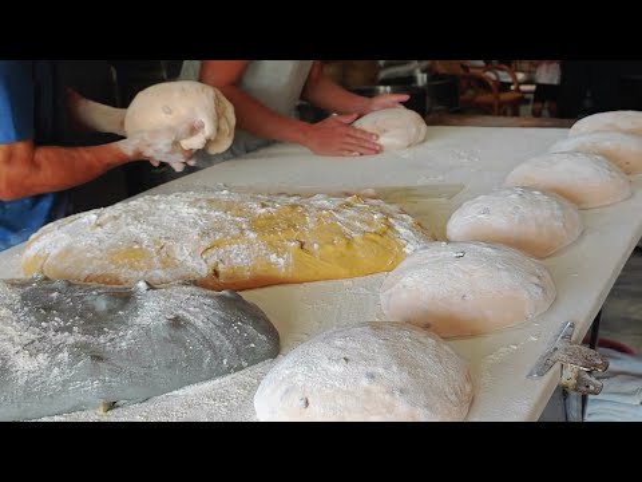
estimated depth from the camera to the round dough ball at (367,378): 1.3 metres
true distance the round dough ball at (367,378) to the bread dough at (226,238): 0.4 metres
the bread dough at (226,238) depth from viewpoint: 1.6 metres
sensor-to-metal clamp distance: 1.3 metres
